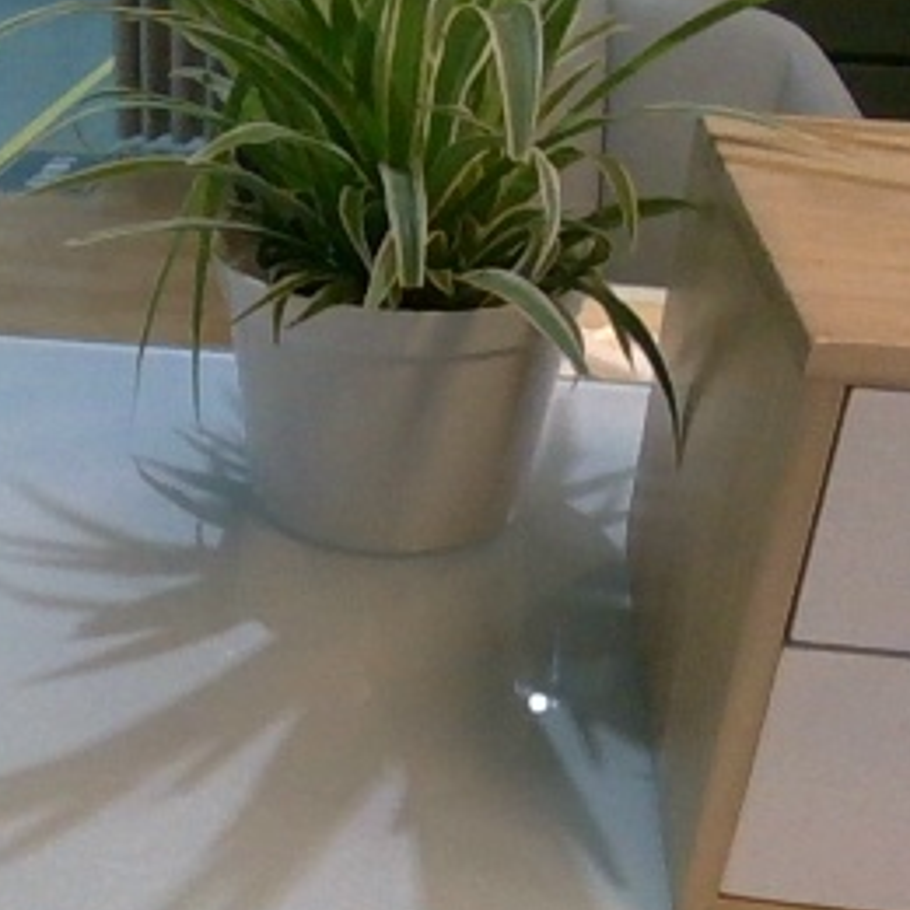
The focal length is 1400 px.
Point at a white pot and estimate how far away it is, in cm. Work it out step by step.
Position in the image: (393, 418)
Opposite edges: (242, 403), (533, 444)
Apparent span = √((533 − 242)² + (444 − 403)²) = 294 px
Actual span ≈ 13.9 cm
Depth = focal length × actual span / apparent span = 1400 × 13.9 / 294 = 66.2 cm
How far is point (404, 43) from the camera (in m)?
0.54
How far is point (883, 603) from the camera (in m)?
0.39
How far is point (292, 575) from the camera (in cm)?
66.3
